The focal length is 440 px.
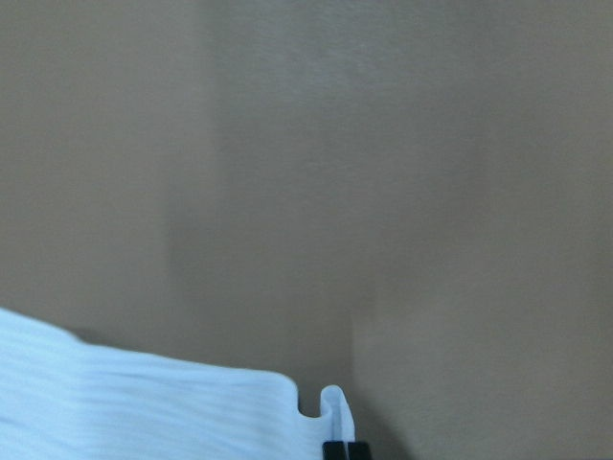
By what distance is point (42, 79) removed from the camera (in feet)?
0.62

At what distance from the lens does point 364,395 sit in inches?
7.43

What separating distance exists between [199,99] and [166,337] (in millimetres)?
103

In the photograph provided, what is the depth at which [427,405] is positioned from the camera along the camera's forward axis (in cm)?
18.7

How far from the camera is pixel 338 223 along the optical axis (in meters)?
0.18

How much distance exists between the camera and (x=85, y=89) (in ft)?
0.61

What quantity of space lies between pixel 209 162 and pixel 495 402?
157 mm

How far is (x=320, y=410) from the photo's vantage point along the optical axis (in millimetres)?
189

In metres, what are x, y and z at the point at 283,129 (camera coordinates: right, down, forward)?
(-0.010, -0.041, 0.183)

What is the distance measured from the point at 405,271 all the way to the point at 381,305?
17mm

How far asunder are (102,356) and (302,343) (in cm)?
8.7

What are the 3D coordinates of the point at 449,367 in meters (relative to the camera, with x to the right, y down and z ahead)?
(0.059, 0.058, 0.185)

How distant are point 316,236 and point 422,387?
3.07 inches

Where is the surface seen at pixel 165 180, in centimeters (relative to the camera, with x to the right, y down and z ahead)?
(-6.0, -2.0, 18.8)

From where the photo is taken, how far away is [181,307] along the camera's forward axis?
0.19m

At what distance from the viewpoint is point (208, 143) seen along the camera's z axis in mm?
186

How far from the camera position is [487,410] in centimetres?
18.6

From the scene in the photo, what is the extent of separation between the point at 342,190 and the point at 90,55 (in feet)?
0.40
